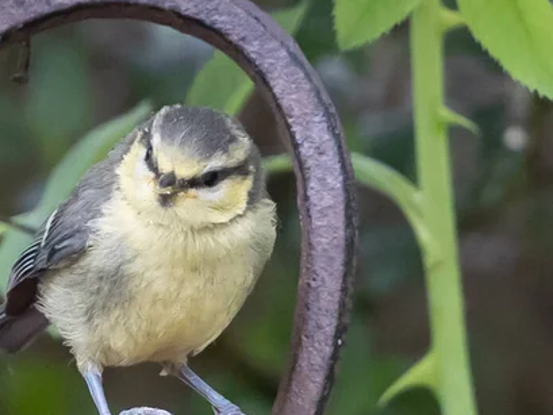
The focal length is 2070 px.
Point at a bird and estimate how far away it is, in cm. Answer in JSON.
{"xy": [148, 258], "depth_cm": 42.2}
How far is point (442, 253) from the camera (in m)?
0.44
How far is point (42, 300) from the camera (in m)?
0.44
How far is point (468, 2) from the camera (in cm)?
38.0
